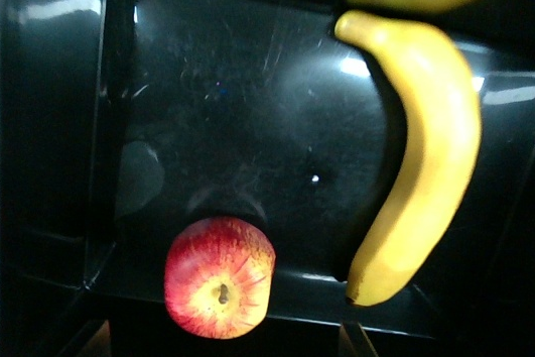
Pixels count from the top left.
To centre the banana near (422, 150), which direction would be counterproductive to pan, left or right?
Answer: left
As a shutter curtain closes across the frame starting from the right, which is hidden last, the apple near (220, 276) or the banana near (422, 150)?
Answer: the apple
